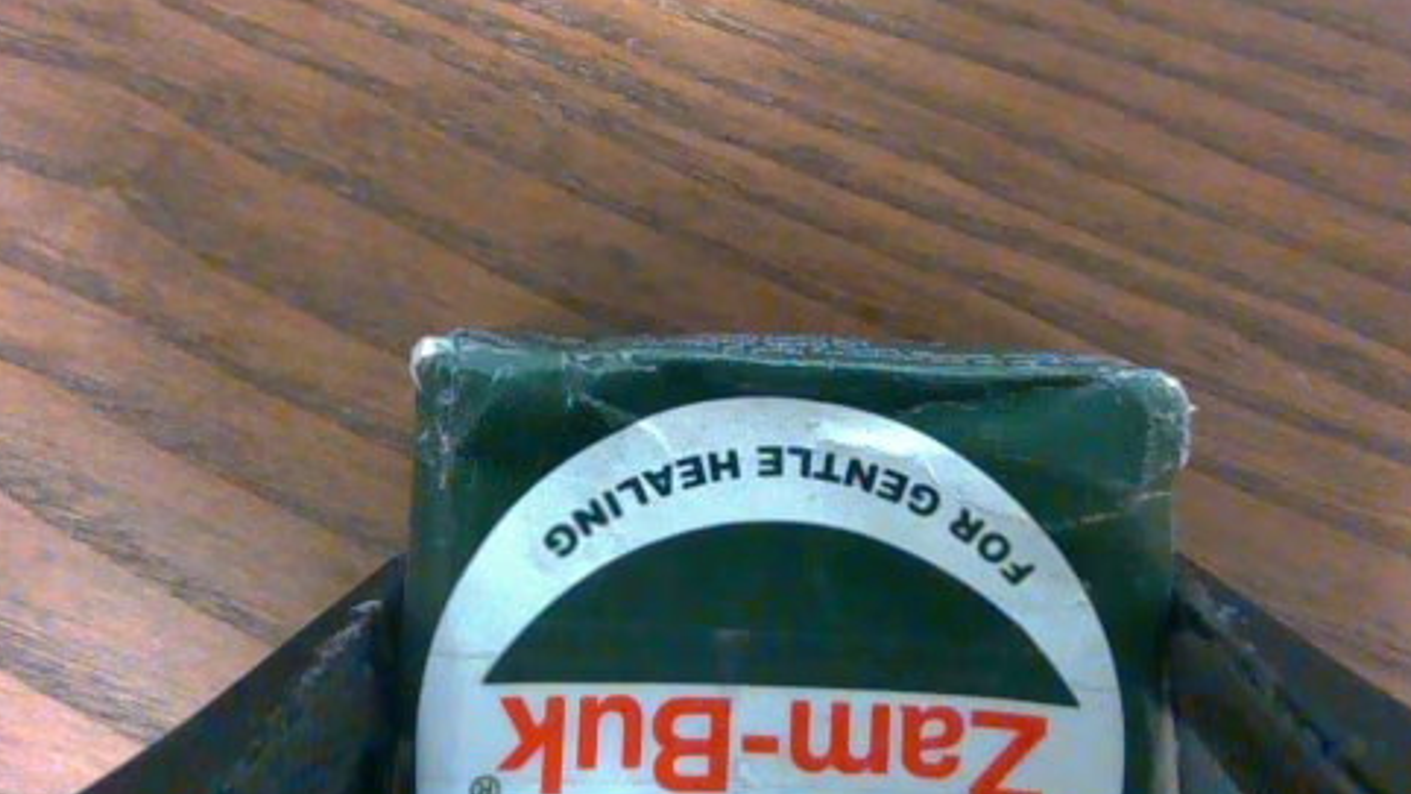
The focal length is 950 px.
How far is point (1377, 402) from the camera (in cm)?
10.0
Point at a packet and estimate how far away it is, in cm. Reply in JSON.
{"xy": [791, 564], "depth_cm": 7.4}
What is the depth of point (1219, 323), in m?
0.101
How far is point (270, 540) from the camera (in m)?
0.101
